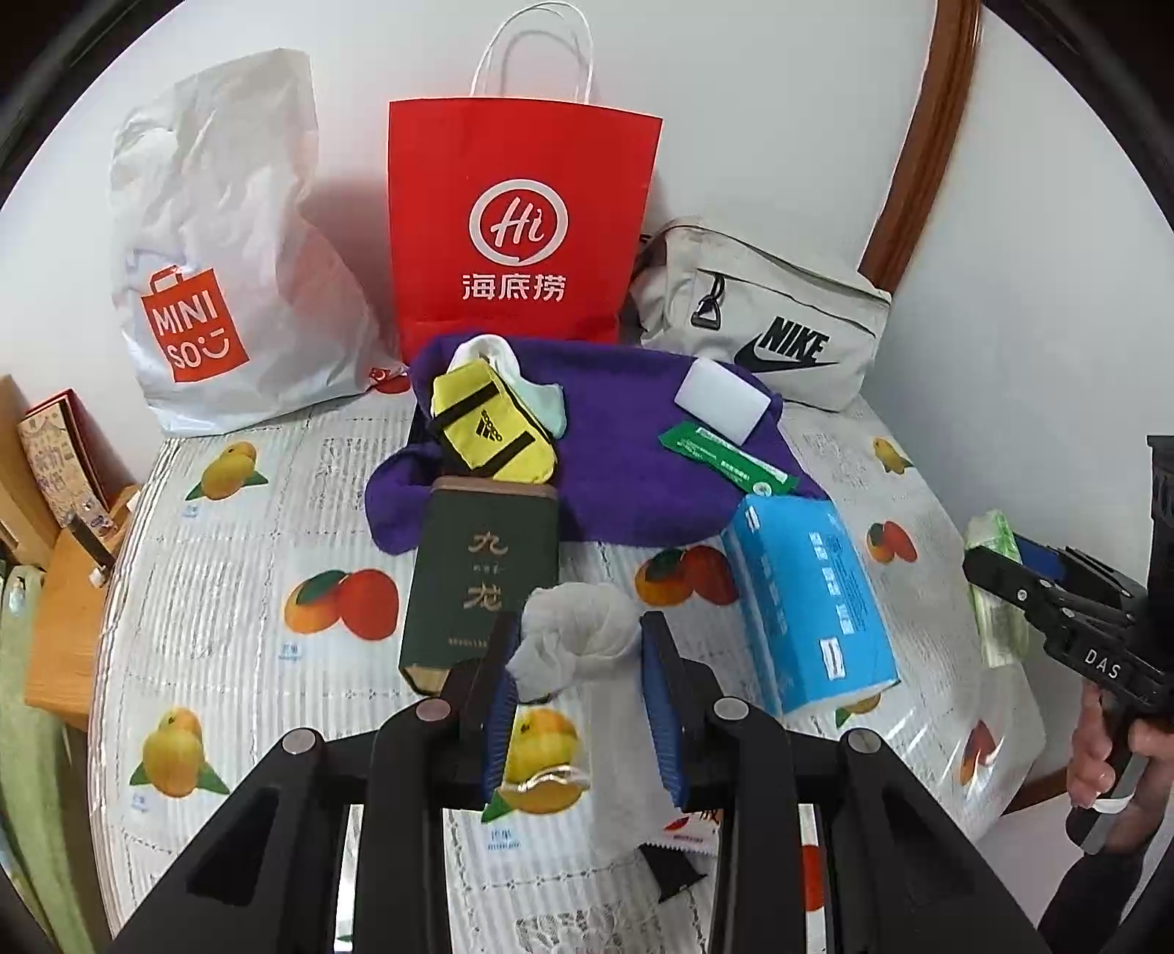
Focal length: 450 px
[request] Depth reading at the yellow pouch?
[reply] 319 millimetres
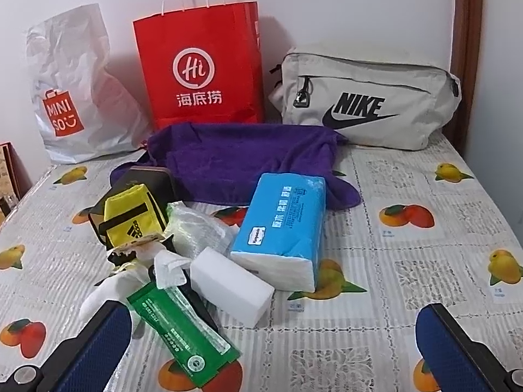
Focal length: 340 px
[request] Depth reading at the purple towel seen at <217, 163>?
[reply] 591 millimetres
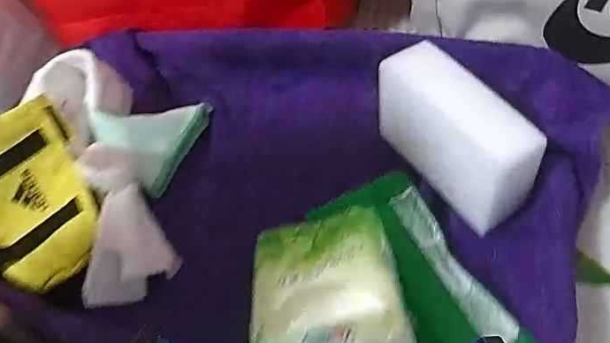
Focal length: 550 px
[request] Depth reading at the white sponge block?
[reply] 225 millimetres
